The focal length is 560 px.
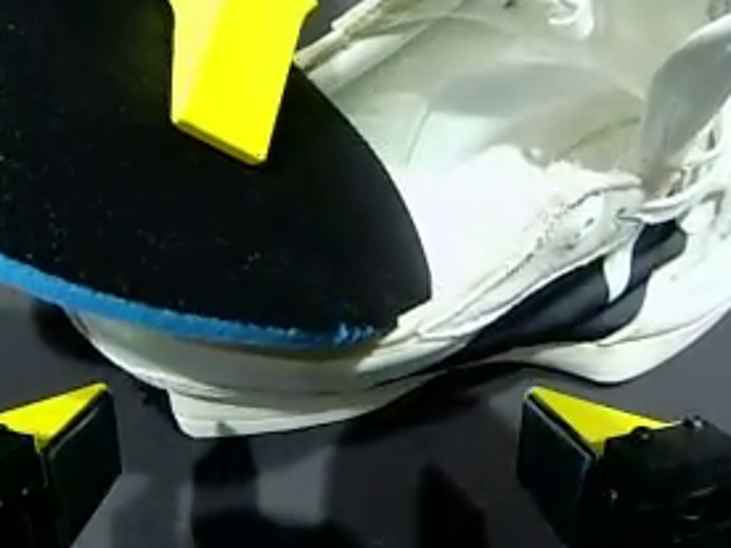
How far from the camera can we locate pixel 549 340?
6.33 inches

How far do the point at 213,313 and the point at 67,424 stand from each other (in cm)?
3.6

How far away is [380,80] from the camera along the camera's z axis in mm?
144

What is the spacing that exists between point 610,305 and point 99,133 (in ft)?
0.46

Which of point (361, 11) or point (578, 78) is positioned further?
point (578, 78)

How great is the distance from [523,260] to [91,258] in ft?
0.27

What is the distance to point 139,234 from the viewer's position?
0.07 m

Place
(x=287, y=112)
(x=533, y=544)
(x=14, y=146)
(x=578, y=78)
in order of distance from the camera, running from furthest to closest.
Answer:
(x=533, y=544) > (x=578, y=78) > (x=287, y=112) > (x=14, y=146)

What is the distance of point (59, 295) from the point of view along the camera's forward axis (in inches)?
2.40

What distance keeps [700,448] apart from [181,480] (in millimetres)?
168

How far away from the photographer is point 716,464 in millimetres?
67

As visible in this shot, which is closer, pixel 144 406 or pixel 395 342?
pixel 395 342

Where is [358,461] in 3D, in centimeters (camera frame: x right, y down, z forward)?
(-0.2, 6.6, 18.8)

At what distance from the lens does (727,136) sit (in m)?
0.15

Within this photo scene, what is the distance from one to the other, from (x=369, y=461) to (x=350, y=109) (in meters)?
0.12

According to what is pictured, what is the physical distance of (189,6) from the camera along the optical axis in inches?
3.72

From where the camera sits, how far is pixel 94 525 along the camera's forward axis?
6.91 inches

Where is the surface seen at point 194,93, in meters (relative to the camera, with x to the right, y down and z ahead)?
(-0.029, -0.030, 0.089)

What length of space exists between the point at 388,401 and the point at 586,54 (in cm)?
12.9

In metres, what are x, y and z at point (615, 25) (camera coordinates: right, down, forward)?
(0.070, -0.066, 0.133)

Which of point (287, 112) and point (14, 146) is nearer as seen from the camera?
point (14, 146)

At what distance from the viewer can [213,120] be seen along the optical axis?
92 millimetres

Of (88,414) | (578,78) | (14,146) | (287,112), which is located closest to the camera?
(14,146)
